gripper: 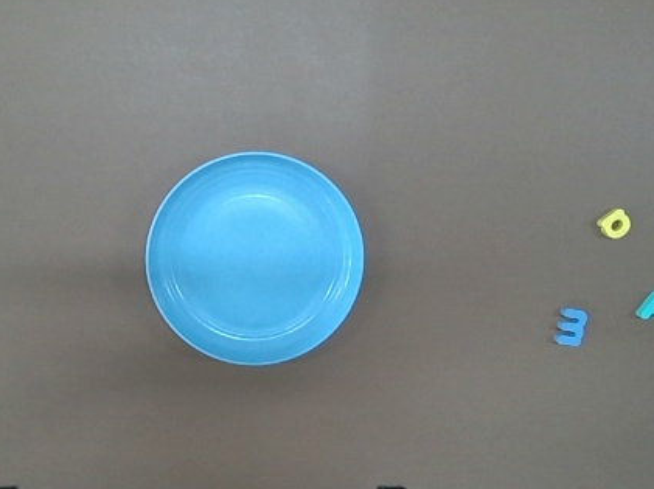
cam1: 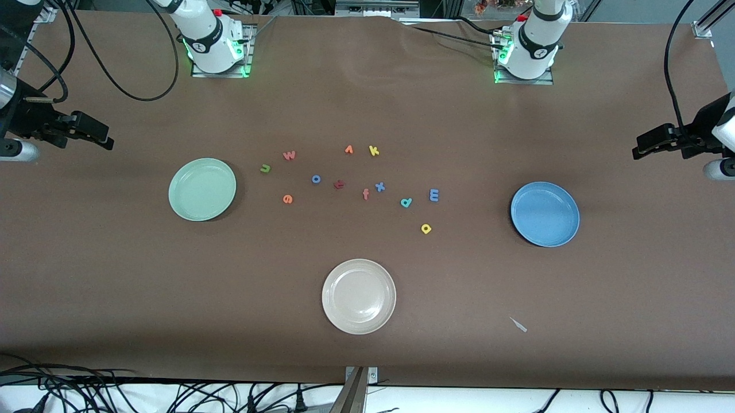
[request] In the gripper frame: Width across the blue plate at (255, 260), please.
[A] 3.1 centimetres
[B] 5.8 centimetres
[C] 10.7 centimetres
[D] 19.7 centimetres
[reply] D
